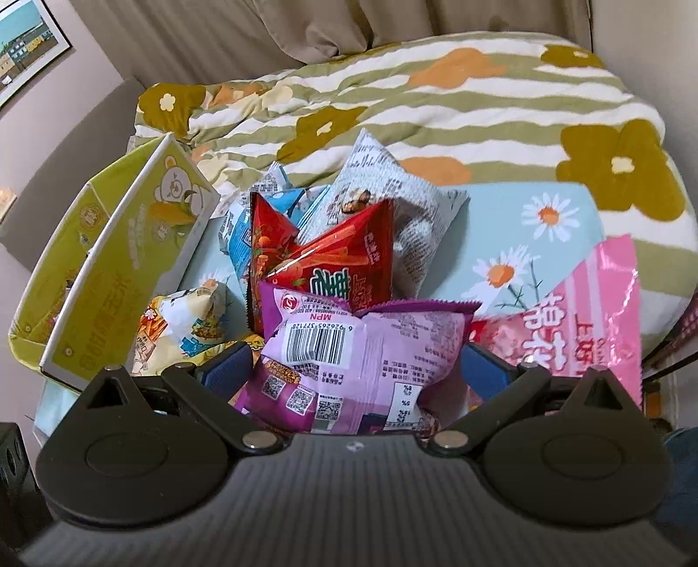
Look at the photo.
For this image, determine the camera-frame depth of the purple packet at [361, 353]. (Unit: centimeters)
approx. 11.6 cm
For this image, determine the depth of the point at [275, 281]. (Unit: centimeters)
approx. 18.0 cm
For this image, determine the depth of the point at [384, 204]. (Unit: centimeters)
approx. 19.0 cm
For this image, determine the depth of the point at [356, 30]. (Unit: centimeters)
approx. 101.2 cm
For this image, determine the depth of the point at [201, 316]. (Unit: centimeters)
approx. 21.0 cm
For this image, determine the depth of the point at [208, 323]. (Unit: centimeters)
approx. 21.4 cm
